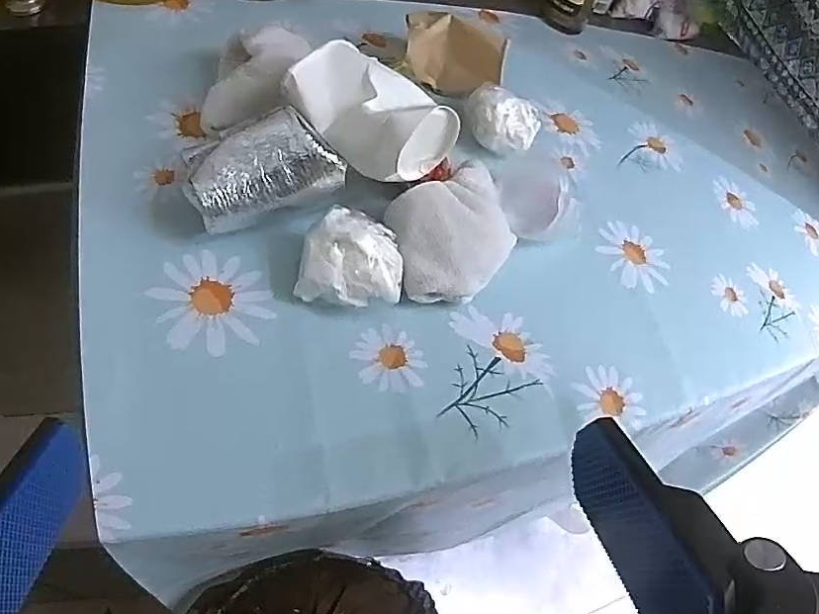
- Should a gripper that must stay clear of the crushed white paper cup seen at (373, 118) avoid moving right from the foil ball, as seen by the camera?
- No.
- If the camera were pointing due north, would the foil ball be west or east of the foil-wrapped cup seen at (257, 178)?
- East.
